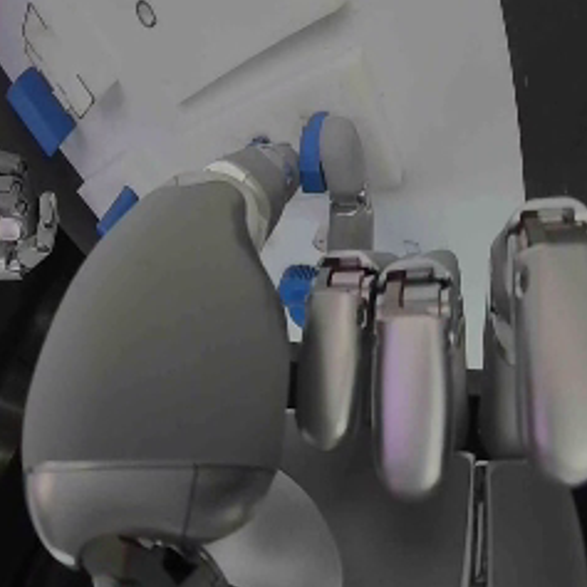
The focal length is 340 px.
How far is pixel (248,115) from where the picture was taken (m)? Answer: 0.145 m
Estimate depth: pixel (283,60). [m] Answer: 0.125 m
Determine whether pixel (486,177) or pixel (97,157) is closer to the camera. Answer: pixel (486,177)
At what distance from the camera does pixel (162,18) appear (m)? Answer: 0.122 m
